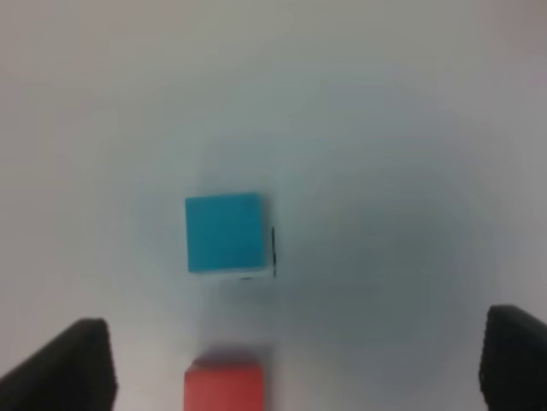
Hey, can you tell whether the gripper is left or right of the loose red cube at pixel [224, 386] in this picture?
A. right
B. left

A. right

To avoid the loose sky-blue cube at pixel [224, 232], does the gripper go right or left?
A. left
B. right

B. right

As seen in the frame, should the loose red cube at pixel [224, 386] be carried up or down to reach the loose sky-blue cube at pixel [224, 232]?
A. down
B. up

B. up

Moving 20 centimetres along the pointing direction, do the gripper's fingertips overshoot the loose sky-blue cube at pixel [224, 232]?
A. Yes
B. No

A. Yes

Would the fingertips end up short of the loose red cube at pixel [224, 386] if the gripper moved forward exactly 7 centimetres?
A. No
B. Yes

B. Yes

